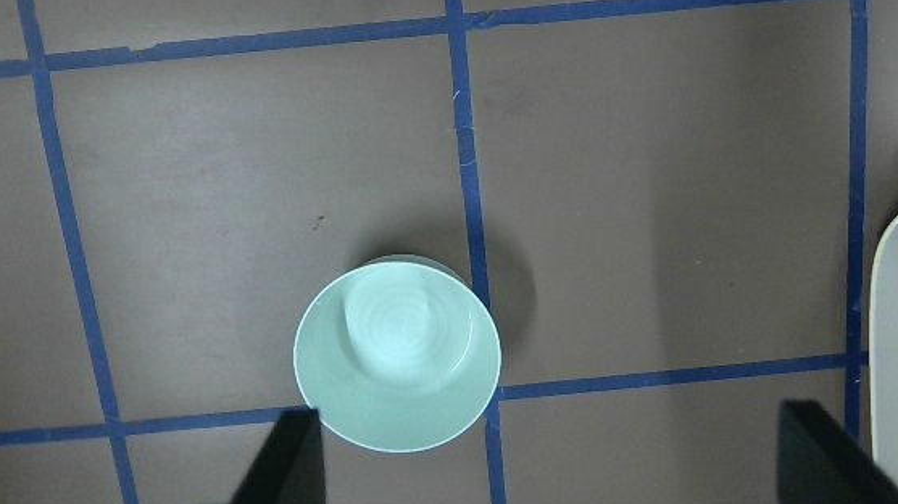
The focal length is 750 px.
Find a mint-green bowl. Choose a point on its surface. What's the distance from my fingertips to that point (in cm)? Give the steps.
Where the fingertips would meet: pixel (547, 426), depth: about 16.0 cm
Mint-green bowl: pixel (395, 345), depth: about 47.4 cm
Forward = object depth - fingertip depth = 47.4 - 16.0 = 31.4 cm
Right of the fingertips: about -7.5 cm
Down from the fingertips: about 6.7 cm
Total distance = sqrt(forward^2 + right^2 + down^2) = sqrt(31.4^2 + (-7.5)^2 + 6.7^2) = 33.0 cm
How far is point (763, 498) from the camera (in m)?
0.51
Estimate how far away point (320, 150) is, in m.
0.45
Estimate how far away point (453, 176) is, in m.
0.45
